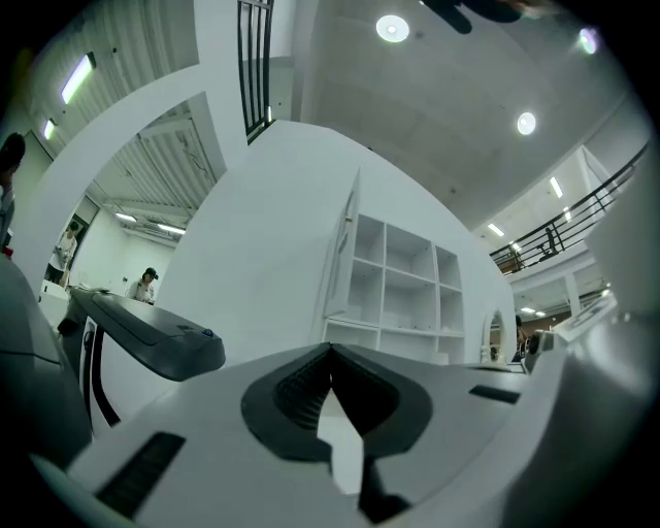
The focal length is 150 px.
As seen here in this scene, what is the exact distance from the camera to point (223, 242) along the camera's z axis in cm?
99.2

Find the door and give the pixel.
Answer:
[342,253]

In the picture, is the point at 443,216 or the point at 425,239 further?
the point at 443,216

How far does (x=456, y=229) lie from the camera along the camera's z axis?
161.7 cm

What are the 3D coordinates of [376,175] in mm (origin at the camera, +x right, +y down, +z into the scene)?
(559, -1041, 1618)

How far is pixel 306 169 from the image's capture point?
4.662 feet

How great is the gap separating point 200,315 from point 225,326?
0.19m

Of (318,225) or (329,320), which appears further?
(318,225)

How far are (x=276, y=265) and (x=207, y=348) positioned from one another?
25.91 inches

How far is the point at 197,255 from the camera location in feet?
3.02

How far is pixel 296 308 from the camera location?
0.94 m

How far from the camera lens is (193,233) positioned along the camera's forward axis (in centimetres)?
96.8

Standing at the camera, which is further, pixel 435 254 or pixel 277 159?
pixel 277 159

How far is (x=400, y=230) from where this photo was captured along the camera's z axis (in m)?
0.99

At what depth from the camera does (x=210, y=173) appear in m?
1.30

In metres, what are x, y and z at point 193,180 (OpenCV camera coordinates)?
(-1.980, -1.239, 1.682)

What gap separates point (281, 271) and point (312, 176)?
1.00 metres

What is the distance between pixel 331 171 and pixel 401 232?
3.293ft
